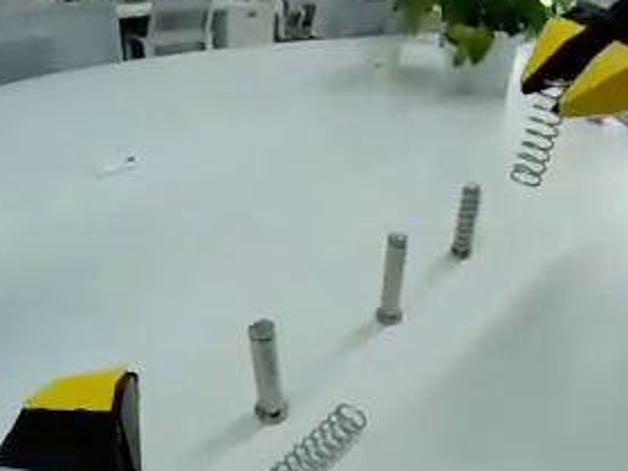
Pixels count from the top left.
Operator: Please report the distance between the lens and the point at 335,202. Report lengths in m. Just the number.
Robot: 0.423
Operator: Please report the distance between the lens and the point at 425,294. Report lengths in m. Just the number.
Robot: 0.309
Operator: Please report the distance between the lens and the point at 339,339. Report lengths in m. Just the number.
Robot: 0.273
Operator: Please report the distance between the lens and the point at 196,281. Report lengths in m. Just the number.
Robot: 0.319
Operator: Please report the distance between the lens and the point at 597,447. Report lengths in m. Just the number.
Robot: 0.187
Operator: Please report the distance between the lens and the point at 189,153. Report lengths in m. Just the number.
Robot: 0.524
